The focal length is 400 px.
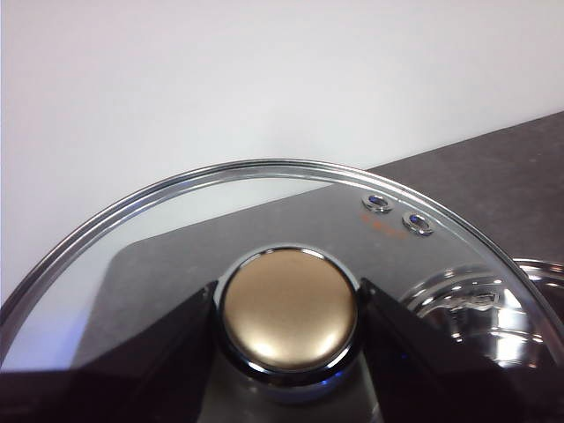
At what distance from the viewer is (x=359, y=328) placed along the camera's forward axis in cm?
10.8

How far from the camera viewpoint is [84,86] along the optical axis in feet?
2.178

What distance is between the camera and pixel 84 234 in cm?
17.9

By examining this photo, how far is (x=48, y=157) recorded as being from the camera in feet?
2.376

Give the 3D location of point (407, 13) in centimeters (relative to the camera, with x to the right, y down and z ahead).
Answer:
(20.1, -33.6, 68.1)

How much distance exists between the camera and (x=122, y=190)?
0.781 m

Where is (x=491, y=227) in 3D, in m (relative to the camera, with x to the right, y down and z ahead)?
(0.319, 0.025, 0.633)

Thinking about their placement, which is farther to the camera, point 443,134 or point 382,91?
point 443,134

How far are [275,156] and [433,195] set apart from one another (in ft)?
1.012

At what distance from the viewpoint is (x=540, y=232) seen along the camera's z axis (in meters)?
0.600

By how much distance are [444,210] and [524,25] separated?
28.08 inches

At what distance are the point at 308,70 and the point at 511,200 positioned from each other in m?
0.409

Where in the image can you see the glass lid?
(177, 229)

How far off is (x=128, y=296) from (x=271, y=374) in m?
0.594

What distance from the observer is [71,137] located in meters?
0.710

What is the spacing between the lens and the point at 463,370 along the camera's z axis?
0.076 meters

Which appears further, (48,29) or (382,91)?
(382,91)

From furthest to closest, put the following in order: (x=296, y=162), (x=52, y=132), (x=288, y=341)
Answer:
(x=52, y=132)
(x=296, y=162)
(x=288, y=341)
